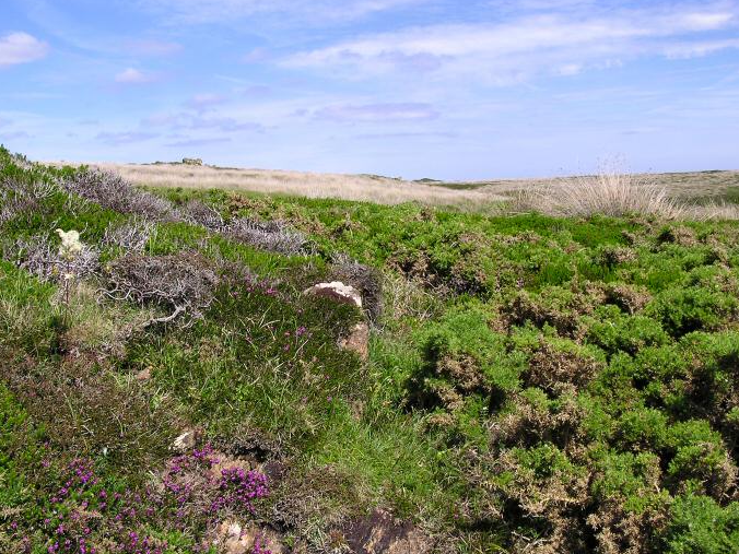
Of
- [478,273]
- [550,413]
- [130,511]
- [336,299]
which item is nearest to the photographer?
[130,511]

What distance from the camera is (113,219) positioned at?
7.00 m

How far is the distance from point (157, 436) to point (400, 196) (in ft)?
62.3

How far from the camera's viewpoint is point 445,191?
34898 millimetres

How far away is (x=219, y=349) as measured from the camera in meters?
5.09

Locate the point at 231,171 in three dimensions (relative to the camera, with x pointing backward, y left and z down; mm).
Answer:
(-44071, 9725, -7458)

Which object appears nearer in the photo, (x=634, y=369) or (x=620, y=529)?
(x=620, y=529)

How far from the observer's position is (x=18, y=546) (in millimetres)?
3278

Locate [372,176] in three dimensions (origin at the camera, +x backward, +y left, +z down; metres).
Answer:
(-56.32, -0.25, -9.05)

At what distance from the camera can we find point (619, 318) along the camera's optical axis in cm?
599

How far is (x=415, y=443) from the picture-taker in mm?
5191

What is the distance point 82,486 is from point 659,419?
3.86 metres

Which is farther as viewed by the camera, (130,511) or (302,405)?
(302,405)

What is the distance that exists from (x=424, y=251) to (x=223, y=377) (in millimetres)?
4201

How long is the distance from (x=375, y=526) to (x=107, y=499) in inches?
71.2

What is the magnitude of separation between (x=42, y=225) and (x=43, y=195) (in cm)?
59

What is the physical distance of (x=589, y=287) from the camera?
6901mm

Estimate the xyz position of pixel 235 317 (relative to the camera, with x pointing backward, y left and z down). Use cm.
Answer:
(-534, 114, 35)

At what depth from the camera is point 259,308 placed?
18.1 ft

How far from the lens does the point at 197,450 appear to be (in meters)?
4.27

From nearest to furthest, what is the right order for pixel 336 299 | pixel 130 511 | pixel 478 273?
pixel 130 511 → pixel 336 299 → pixel 478 273

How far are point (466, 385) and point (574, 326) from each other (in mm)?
1510

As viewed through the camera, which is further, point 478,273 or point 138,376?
point 478,273
